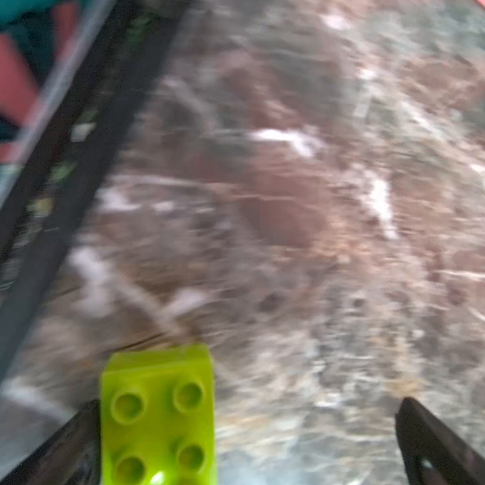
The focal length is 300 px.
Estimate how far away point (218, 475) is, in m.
0.109
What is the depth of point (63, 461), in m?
0.072
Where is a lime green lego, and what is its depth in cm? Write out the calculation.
Position in the image: (157, 387)
Opposite edges: (101, 435), (213, 431)
Size in the image = √((213 - 101)² + (435 - 431)²) = 112 px
Physical size ≈ 3.1 cm
Depth = focal length × physical size / size in the image = 300 × 3.1 / 112 = 8.3 cm
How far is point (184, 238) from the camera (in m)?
0.110
